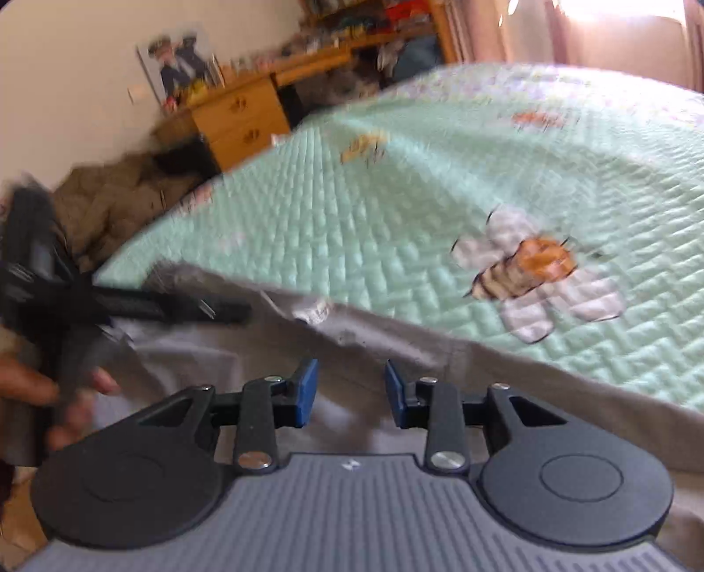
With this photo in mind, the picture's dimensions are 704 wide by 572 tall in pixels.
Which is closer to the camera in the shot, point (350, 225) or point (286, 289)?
point (286, 289)

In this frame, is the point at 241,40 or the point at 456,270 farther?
the point at 241,40

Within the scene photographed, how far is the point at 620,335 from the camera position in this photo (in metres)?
0.146

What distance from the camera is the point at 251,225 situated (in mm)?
394

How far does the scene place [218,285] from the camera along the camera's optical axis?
28.4cm

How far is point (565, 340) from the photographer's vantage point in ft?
0.524

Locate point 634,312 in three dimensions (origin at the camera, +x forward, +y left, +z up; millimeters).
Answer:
(152, -181, -17)

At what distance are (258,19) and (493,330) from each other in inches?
94.74

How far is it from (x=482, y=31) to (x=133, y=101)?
209.0 cm

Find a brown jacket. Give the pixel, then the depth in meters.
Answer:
(115, 203), 0.917 meters

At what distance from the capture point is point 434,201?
30.1 centimetres

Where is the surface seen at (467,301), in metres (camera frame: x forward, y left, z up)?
(0.205, -0.075, -0.010)

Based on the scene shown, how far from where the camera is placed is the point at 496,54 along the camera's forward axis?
1.548m

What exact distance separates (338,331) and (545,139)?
0.388 m

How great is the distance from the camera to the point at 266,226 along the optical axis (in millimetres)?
378

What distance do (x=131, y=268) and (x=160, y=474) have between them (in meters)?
0.485

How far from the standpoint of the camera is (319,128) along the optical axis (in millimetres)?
651

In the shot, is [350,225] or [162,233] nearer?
[350,225]
